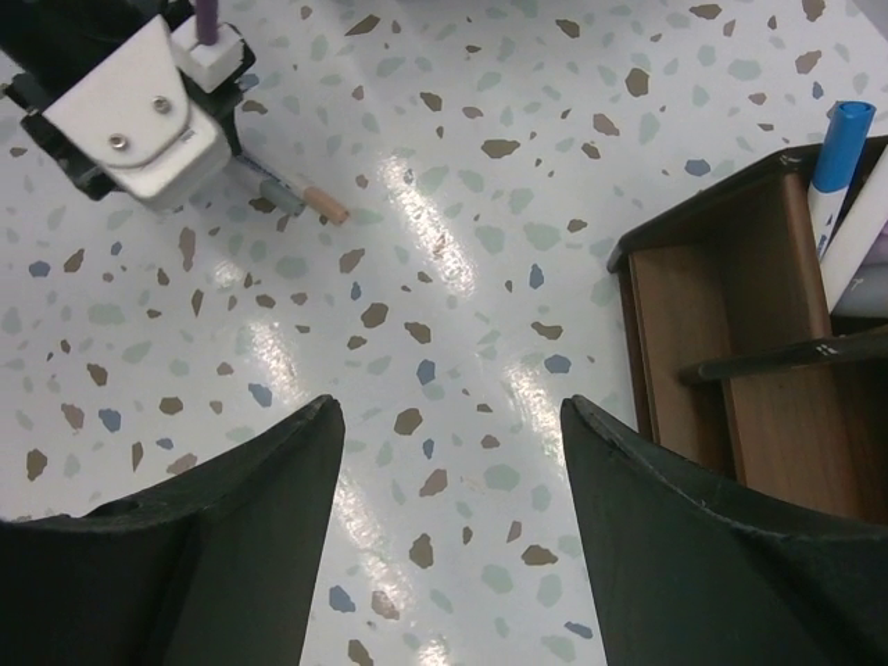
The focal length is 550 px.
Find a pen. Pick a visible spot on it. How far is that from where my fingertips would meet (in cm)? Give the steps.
Where the fingertips would meet: at (449, 407), depth ≈ 14.9 cm
Pen: at (852, 117), depth ≈ 18.7 cm
Ahead = object depth − fingertip depth = 18.7 − 14.9 = 3.8 cm
Right of the fingertips ≈ 13.9 cm
Down from the fingertips ≈ -9.6 cm
Total distance = √(ahead² + right² + down²) = √(3.8² + 13.9² + (-9.6)²) = 17.3 cm
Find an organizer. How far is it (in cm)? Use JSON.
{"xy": [759, 387], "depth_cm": 24.2}
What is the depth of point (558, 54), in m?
0.371
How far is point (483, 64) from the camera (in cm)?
37.5
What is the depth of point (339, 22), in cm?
38.9
